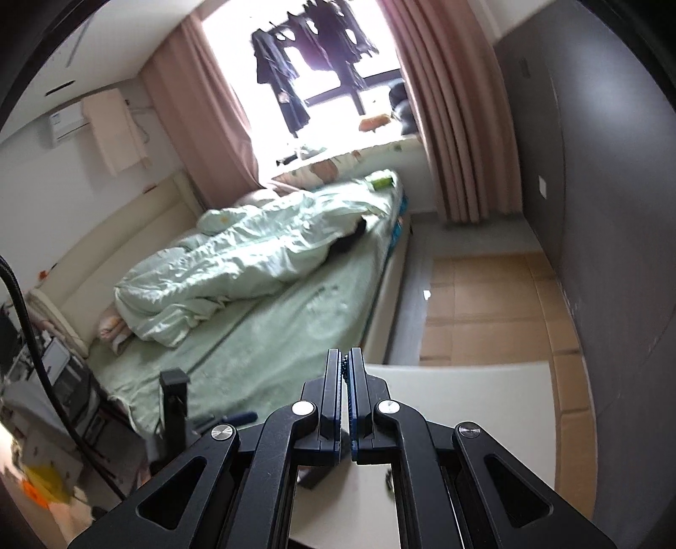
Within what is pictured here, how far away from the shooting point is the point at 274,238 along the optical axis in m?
1.11

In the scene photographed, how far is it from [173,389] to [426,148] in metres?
1.60

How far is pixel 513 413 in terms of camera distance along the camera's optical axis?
0.31 metres

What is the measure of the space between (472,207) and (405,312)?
2.775ft

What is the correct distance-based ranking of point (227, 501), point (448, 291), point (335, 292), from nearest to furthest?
point (227, 501) < point (335, 292) < point (448, 291)

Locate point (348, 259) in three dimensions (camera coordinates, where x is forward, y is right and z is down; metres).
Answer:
(0.860, 0.025, -0.103)

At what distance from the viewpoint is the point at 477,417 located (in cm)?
33.4

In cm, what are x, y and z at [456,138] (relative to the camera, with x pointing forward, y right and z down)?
(118.6, 65.4, -85.9)

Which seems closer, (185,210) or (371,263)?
(371,263)

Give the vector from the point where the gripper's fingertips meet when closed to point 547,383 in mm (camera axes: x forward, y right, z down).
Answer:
(179, 339, 117)

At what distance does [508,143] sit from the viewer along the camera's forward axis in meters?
1.11

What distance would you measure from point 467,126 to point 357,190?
2.493 ft

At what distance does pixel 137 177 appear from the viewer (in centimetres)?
168.4

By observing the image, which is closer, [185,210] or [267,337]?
[267,337]

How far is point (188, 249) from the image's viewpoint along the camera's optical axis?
4.379ft

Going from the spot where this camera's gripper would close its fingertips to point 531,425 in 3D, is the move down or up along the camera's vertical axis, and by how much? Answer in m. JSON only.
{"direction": "down", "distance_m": 0.167}

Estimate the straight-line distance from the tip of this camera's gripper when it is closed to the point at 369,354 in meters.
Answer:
0.67

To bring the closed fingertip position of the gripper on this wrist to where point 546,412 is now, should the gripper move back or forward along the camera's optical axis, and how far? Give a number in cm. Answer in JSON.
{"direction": "forward", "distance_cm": 14.6}

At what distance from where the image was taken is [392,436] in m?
0.07

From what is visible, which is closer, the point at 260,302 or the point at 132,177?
the point at 260,302

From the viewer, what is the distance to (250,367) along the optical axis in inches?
23.80

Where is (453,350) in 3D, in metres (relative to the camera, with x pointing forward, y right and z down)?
(0.935, 0.437, 0.235)

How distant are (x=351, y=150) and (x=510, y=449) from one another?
178.5 cm

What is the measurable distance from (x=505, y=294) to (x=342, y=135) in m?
1.98

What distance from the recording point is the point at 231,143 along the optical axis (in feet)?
5.22

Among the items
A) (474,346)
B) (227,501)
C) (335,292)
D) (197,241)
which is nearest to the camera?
(227,501)

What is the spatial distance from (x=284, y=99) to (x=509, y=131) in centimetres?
168.9
